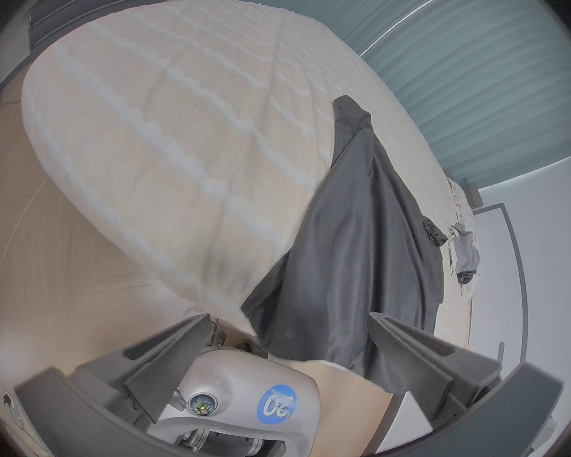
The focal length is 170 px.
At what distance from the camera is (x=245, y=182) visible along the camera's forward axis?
0.15 metres

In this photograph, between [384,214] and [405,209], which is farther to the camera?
[405,209]

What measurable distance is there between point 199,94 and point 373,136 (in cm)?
29.4

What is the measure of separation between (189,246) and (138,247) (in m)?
0.04

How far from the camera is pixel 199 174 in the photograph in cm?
13.0

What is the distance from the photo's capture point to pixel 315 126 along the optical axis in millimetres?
217

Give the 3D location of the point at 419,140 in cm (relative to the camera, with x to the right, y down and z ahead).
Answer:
(76.0, -51.0, 75.1)

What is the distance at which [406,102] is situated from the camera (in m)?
1.04

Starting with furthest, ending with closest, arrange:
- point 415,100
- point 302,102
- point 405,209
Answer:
1. point 415,100
2. point 405,209
3. point 302,102

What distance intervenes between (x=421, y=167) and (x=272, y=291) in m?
0.74

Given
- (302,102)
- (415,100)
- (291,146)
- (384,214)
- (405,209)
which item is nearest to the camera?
(291,146)

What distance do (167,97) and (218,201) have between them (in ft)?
0.41

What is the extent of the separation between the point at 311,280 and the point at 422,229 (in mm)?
357

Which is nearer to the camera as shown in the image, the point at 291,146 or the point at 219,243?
the point at 219,243

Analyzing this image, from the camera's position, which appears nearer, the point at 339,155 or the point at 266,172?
the point at 266,172

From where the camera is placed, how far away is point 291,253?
0.494 ft

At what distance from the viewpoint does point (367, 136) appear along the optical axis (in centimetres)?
27.3

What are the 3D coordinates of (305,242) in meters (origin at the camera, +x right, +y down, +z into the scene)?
(0.018, 0.013, 0.156)

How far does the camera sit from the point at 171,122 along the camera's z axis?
12.2 cm

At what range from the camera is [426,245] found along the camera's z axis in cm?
33.6

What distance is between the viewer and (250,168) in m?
0.15

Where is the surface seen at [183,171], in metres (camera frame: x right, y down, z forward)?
(-0.083, -0.047, 0.123)

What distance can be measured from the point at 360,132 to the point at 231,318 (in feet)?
1.11
